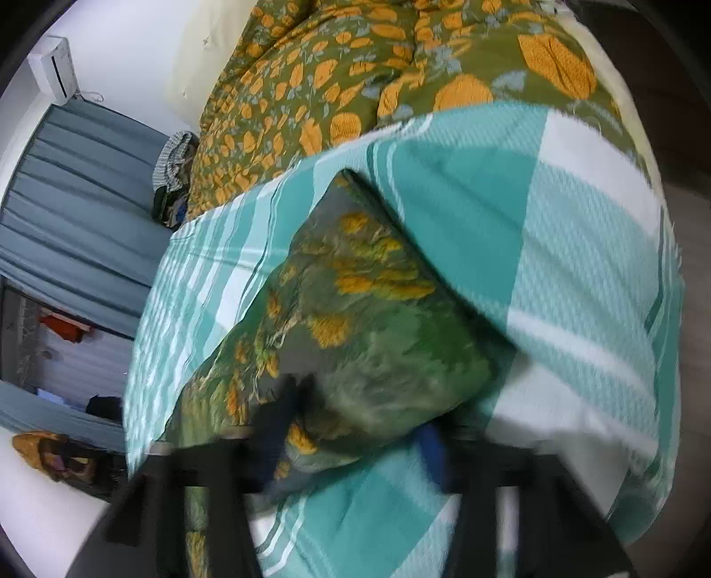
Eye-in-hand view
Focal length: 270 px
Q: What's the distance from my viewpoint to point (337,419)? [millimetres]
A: 92
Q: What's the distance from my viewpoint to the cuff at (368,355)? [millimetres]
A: 88
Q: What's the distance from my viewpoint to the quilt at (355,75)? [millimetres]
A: 239
